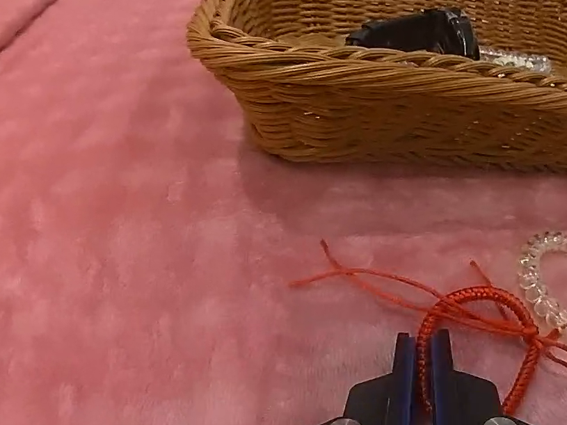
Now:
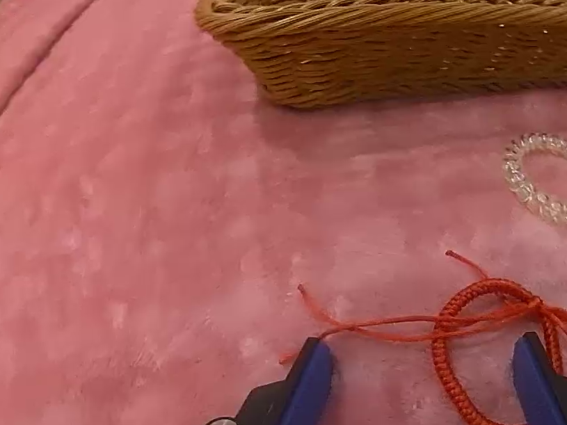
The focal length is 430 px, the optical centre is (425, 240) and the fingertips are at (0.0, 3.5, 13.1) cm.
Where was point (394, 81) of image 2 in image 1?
[402, 147]
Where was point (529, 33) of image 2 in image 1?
[562, 120]
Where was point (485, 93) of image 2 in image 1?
[497, 172]
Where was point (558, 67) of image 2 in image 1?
out of view
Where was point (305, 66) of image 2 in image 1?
[308, 119]
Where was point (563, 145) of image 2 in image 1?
out of view
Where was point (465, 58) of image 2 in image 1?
[486, 134]
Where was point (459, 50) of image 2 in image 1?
[481, 125]
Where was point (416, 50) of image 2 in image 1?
[437, 119]
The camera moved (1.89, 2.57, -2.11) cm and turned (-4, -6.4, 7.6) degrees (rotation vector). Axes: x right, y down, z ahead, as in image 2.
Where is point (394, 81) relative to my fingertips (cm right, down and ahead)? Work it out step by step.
In image 1: (402, 147)
Lens distortion: small
With the camera's turn undone = (402, 147) rotated by (4, 6.4, -7.6) degrees = (436, 116)
Disparity in x = 436 − 394 = 42 px
Pixels from centre = 436 − 425 = 11 px
Depth = (focal length × move right − pixels from centre × move ahead) ÷ disparity = (430 × 1.89 − 11 × (-2.11)) ÷ 42 = (812.7 − (-23.21)) ÷ 42 = 835.91 ÷ 42 = 19.9 cm
Right of the camera ≈ -1.5 cm
Down from the camera ≈ -7.8 cm
From the fingertips = (right, down, depth) − fingertips = (-1.5, -7.8, 19.9) − (0.0, 3.5, 13.1) = (-1.5, -11.3, 6.8) cm
Would the fingertips close on that exact spot? no
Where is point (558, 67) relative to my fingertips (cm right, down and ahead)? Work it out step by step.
In image 1: out of view, so can't triangulate
Estimated depth ≈ 21.0 cm
Right of the camera ≈ 7.2 cm
Down from the camera ≈ -9.4 cm
From the fingertips = (right, down, depth) − fingertips = (7.2, -9.4, 21.0) − (0.0, 3.5, 13.1) = (7.2, -12.9, 7.9) cm
Would the fingertips close on that exact spot? no
